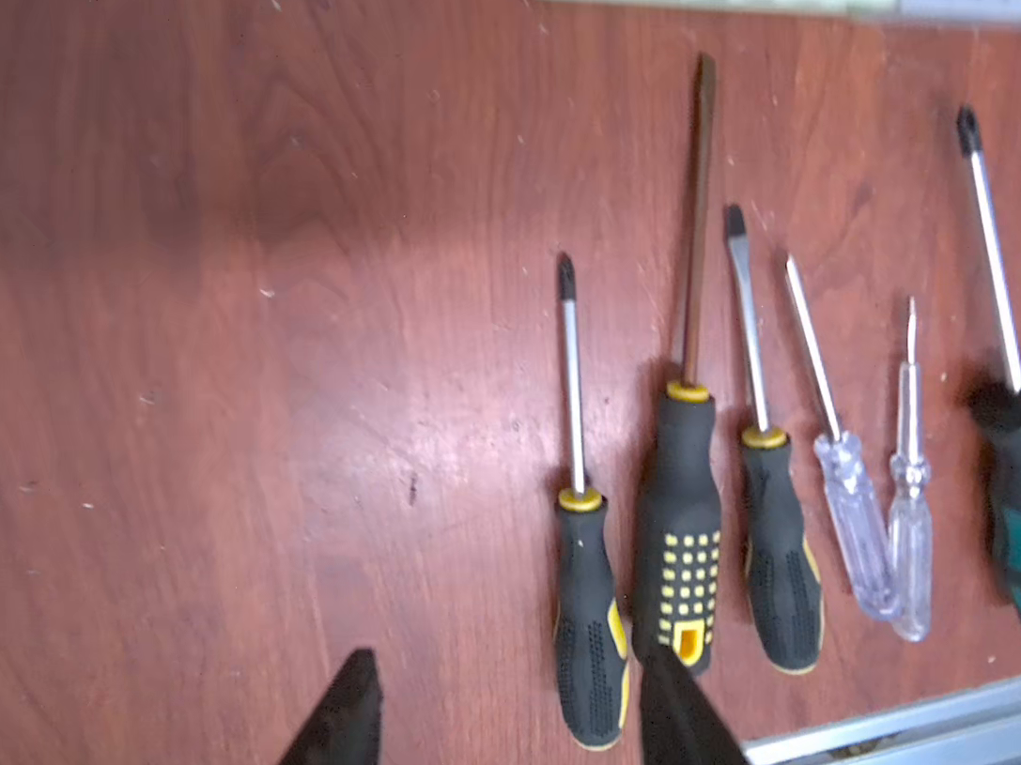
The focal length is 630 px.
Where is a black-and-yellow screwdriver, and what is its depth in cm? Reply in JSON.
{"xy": [589, 627], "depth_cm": 21.2}
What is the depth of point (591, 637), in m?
0.212
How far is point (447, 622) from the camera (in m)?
0.222
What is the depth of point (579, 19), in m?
0.188
